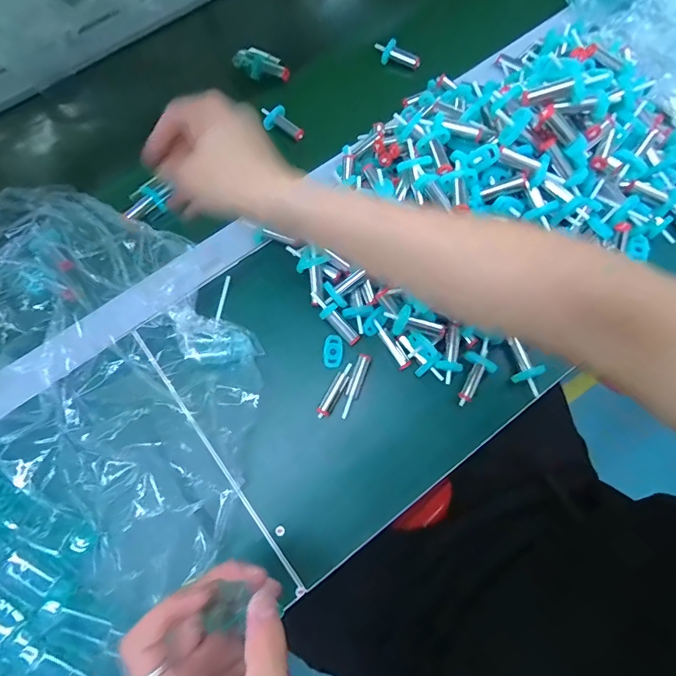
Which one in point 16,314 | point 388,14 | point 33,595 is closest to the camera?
point 33,595

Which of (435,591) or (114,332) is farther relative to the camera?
(435,591)

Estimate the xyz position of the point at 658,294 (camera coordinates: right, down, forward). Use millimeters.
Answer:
(182, -25, 236)

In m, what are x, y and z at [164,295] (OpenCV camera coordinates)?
(-0.171, -0.041, 0.408)

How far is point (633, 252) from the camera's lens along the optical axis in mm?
438

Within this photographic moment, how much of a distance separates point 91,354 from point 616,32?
2.158 ft

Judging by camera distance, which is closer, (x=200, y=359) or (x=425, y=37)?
(x=200, y=359)

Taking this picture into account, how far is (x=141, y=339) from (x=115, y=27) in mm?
413

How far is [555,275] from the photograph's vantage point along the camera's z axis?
0.26 m

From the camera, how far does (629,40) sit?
46.7 cm

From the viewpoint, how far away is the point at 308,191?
295 mm

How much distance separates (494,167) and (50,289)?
44.5 centimetres

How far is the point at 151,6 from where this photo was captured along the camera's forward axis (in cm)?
50.9

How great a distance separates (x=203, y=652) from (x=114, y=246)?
0.37 metres

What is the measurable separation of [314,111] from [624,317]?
33.28 inches

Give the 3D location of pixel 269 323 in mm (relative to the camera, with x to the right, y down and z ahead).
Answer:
(-74, -15, 446)

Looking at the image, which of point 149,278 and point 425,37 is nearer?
point 149,278

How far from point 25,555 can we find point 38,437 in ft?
0.32

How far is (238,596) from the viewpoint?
253 millimetres

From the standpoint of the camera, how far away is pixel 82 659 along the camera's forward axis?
1.104ft

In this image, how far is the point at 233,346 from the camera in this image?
39.9 cm

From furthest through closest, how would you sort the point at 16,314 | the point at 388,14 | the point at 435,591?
1. the point at 388,14
2. the point at 435,591
3. the point at 16,314

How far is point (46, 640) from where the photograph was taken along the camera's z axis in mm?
334
